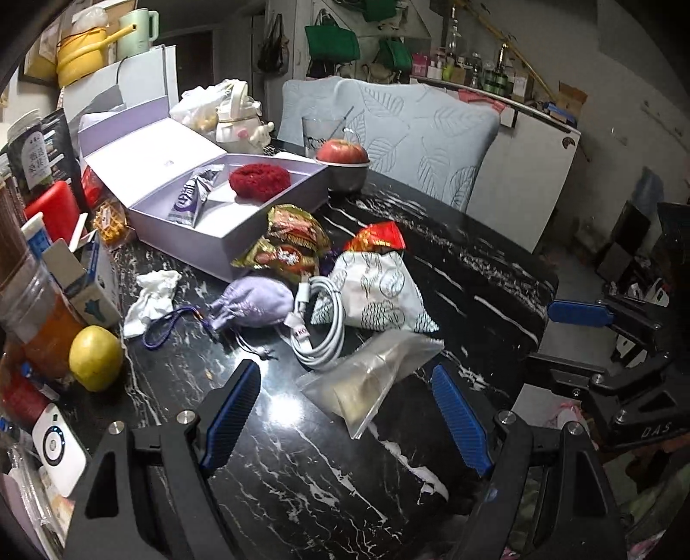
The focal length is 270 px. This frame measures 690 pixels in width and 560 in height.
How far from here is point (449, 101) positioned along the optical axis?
49.4cm

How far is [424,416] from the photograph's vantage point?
0.18m

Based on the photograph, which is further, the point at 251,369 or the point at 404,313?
the point at 404,313

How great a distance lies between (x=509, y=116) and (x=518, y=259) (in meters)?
1.31

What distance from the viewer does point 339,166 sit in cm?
36.0

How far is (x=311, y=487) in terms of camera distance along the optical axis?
5.40 inches

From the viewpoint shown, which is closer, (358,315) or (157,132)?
(358,315)

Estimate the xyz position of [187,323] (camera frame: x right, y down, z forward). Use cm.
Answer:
(-15.0, 3.1, 22.2)

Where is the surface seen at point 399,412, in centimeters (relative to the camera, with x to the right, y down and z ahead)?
(4.1, 9.0, 17.8)

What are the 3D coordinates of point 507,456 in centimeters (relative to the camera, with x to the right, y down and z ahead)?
(4.6, 4.6, 5.3)

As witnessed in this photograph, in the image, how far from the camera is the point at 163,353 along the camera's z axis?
7.71 inches

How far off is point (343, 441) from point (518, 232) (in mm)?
1750

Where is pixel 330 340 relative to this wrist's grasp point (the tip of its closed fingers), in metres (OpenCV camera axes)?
(-0.009, 0.001, 0.063)

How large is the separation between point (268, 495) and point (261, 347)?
0.394ft

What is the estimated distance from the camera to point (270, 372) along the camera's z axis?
0.645ft

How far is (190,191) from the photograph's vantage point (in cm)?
31.7

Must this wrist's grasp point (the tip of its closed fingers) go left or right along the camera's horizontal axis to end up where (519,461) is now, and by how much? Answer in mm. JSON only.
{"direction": "right", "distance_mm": 49}

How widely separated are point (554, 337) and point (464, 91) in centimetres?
149.7

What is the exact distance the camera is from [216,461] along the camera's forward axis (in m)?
0.06

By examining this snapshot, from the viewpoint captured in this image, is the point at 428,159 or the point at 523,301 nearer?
the point at 523,301

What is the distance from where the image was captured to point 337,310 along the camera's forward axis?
20.0cm

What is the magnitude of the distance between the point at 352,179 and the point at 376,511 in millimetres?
407

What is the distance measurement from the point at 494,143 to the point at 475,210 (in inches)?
18.90

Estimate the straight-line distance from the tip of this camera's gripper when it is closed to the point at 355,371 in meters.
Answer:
0.04

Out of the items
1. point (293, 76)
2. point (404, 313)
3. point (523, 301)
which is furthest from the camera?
point (293, 76)

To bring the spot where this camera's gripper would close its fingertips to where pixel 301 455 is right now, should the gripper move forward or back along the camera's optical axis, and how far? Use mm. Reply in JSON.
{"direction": "forward", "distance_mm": 22}

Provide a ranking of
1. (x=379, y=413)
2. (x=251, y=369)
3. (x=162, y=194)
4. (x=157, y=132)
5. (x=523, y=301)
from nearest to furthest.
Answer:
(x=251, y=369)
(x=379, y=413)
(x=523, y=301)
(x=162, y=194)
(x=157, y=132)
